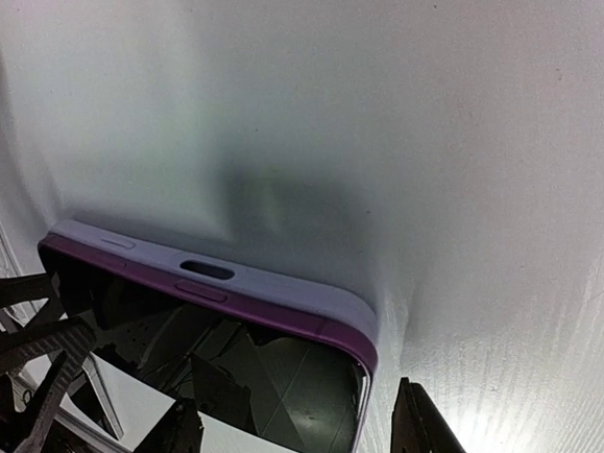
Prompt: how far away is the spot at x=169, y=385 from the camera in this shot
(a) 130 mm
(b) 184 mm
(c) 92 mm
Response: a

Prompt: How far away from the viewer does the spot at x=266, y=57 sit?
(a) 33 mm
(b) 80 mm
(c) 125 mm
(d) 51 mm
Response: b

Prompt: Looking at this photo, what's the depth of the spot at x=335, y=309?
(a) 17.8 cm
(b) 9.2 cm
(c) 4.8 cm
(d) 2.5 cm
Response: b

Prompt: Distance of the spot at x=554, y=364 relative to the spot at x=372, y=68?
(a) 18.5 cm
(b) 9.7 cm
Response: b

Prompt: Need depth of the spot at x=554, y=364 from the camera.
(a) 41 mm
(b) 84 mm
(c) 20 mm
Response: b

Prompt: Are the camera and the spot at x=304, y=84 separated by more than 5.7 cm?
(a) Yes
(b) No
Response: a

